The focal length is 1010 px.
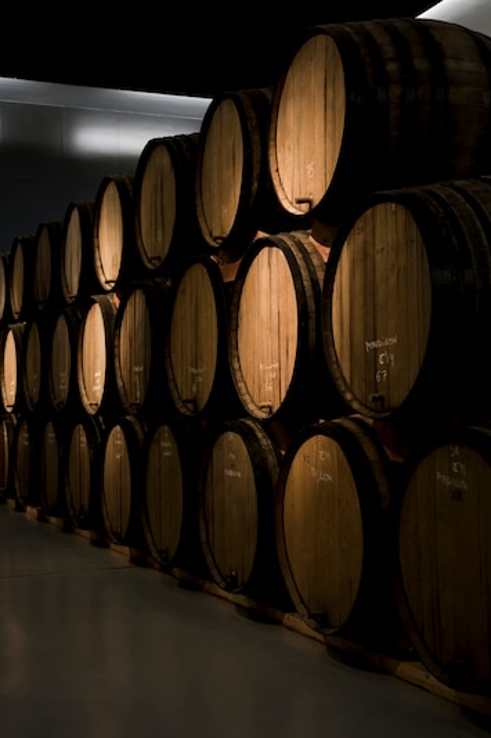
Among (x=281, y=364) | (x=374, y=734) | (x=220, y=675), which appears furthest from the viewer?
(x=281, y=364)

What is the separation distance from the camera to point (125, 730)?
2.85m

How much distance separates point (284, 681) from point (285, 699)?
207 millimetres

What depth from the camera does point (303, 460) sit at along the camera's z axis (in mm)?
3758

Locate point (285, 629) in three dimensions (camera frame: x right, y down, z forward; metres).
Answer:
(0.16, 1.07, 4.13)

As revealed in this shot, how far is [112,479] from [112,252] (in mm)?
1392

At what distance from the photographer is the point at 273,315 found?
408 cm

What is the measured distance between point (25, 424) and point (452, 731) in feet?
19.5

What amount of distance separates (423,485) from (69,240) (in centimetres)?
454

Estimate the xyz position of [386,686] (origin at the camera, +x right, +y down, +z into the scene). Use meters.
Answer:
(0.46, 1.03, 3.29)

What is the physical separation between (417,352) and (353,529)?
2.30ft

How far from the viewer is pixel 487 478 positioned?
273cm

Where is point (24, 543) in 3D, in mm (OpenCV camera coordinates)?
(-1443, 1136, 6561)

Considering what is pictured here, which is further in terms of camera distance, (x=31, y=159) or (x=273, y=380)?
(x=31, y=159)

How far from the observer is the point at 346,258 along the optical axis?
3.55 m

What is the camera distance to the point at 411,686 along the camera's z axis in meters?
3.28

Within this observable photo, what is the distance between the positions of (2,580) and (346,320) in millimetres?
2649

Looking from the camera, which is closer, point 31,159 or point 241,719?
point 241,719

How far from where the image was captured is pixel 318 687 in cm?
326

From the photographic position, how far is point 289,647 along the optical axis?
12.5ft

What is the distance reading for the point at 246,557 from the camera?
4266 millimetres

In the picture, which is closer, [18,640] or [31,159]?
[18,640]

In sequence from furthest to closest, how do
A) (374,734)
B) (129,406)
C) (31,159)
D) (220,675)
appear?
(31,159)
(129,406)
(220,675)
(374,734)
